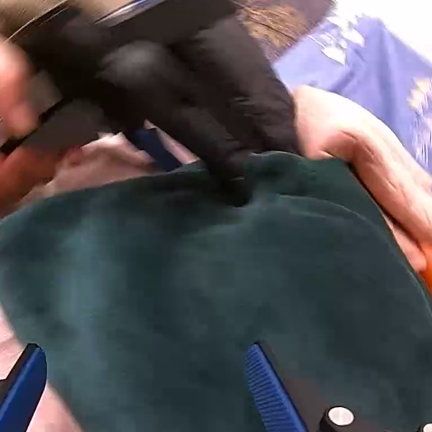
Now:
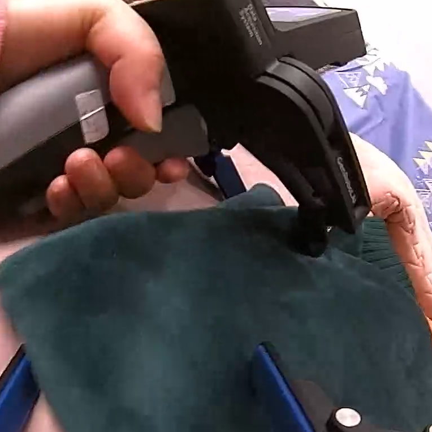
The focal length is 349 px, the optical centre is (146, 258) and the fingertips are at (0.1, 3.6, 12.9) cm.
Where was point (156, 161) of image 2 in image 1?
[59, 151]
